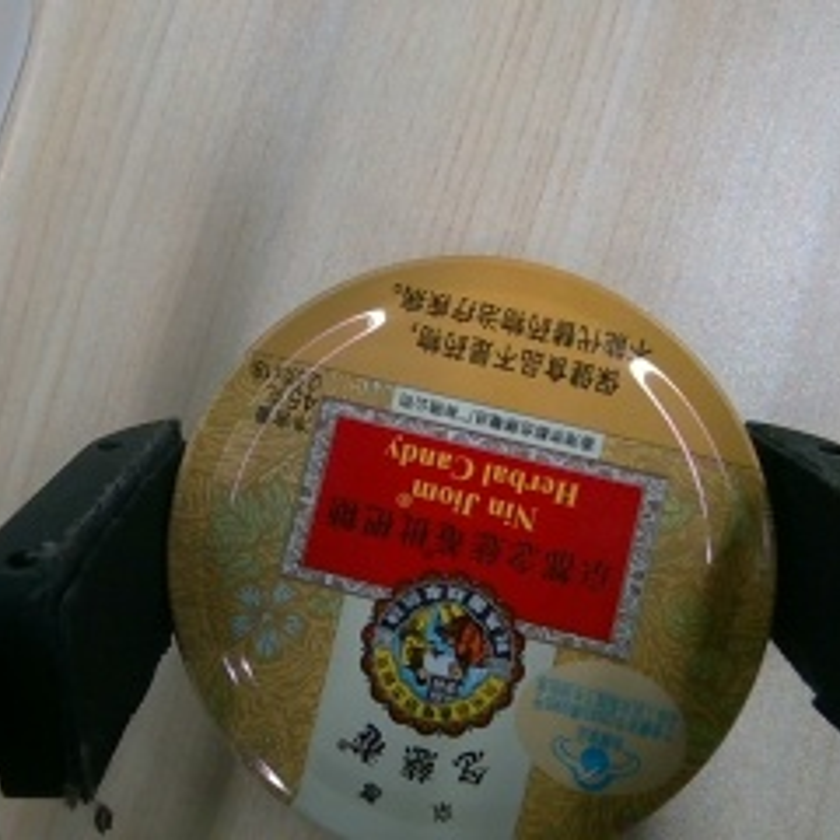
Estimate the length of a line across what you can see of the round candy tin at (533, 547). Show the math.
Real span ≈ 6.4 cm
Endpoints: (173, 547), (768, 547)
Apparent span = 768 − 173 = 595 px
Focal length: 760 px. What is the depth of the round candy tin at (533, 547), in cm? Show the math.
Distance = focal length × real span / apparent span = 760 × 6.4 / 595 = 8.2 cm
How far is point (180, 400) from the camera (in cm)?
11.6
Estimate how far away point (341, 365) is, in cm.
8.2
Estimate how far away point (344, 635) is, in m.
0.08
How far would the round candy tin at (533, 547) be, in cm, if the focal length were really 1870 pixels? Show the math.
Distance = focal length × real span / apparent span = 1870 × 6.4 / 595 = 20.1 cm
